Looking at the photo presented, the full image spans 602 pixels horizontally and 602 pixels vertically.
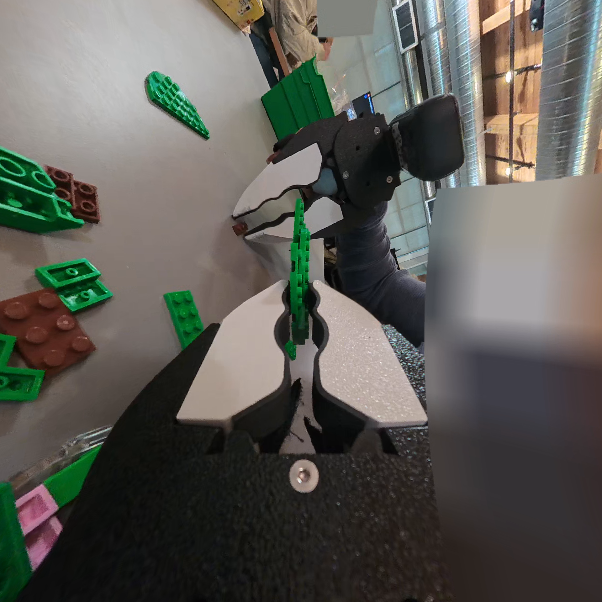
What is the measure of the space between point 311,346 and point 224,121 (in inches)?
11.09

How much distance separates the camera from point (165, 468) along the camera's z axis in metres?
0.054

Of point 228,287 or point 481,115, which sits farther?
point 481,115

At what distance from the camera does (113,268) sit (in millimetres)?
105

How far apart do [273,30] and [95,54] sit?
72.71 inches

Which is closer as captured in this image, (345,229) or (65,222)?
(65,222)

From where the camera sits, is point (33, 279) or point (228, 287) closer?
point (33, 279)

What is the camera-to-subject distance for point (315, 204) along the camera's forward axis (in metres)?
0.228

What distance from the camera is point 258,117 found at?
457 mm

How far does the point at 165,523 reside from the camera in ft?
0.142

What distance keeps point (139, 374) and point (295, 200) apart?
0.449m

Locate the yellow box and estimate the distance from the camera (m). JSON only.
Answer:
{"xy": [237, 9], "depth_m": 0.473}

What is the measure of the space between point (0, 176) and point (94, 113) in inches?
2.98

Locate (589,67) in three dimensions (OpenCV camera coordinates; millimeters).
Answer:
(2077, -1680, 1820)

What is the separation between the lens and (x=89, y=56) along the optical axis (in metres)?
0.130

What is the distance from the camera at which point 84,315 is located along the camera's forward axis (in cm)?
9.0

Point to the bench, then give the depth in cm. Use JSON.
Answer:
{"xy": [97, 49], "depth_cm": 13.8}

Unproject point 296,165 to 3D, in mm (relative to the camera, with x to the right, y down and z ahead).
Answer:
(-4, -113, 211)

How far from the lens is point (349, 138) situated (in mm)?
210
